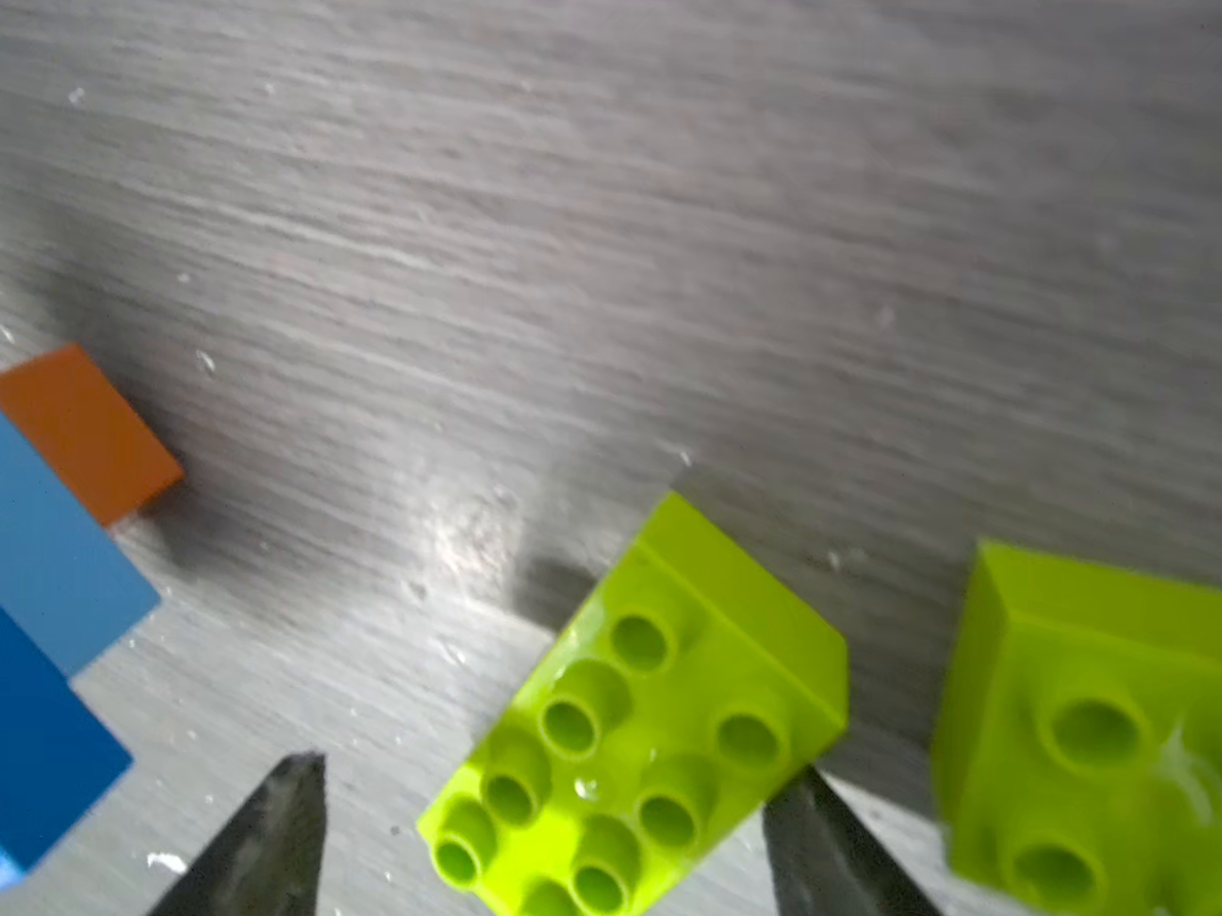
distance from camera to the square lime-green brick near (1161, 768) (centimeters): 6.9
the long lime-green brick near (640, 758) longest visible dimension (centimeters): 6.5
